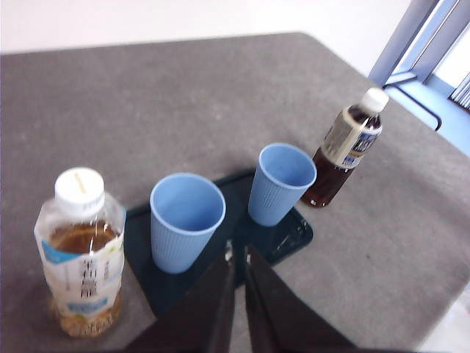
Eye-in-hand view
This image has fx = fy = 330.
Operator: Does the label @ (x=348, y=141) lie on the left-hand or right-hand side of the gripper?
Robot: right
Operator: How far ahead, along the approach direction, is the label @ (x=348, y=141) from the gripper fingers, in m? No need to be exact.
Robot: 0.36m
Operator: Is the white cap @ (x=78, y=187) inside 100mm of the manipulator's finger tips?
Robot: no
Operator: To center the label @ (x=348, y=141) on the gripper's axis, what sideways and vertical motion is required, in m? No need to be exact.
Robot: right: 0.15m, down: 0.05m
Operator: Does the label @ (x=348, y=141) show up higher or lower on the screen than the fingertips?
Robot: higher
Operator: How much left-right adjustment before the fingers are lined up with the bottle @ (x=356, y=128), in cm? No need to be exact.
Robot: right: 16cm
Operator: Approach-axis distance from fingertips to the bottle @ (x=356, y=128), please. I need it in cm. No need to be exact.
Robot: 35cm
